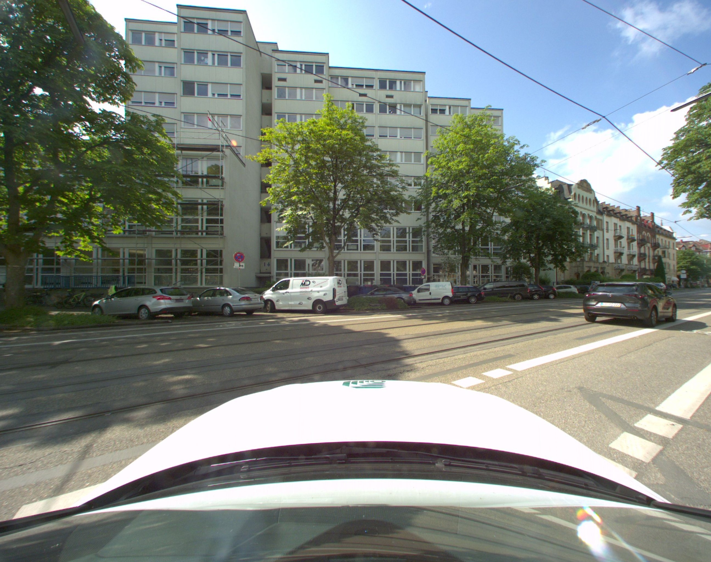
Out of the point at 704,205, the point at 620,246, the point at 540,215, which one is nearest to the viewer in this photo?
the point at 704,205

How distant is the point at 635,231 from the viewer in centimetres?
6351

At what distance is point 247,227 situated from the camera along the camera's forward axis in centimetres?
2419

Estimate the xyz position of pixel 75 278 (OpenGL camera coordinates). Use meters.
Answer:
(-20.74, 0.10, -19.34)

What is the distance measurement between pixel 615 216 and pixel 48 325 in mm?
81144

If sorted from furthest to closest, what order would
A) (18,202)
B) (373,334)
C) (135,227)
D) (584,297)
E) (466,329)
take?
(135,227) > (18,202) > (584,297) > (466,329) > (373,334)

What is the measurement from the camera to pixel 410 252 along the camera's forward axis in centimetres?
2986

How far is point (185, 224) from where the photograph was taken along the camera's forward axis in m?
19.9

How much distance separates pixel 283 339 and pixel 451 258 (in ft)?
101

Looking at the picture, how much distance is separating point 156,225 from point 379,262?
20396 mm

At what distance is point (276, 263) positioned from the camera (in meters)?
27.2

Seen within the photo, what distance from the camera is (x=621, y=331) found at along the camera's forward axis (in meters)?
7.54

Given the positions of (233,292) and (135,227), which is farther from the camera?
(135,227)

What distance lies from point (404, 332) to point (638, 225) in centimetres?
8714

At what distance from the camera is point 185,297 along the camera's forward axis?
39.4ft

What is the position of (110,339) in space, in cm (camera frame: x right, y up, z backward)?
(-653, -155, -694)

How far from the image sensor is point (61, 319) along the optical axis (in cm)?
917

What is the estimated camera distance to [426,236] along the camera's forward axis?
30.0 metres

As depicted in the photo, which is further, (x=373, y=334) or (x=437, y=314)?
(x=437, y=314)

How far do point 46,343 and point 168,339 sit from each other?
2689mm

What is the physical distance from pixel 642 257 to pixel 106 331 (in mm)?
94952

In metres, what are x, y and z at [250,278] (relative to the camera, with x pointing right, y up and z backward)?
(-10.29, 0.13, -24.98)

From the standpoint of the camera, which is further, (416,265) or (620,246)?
(620,246)
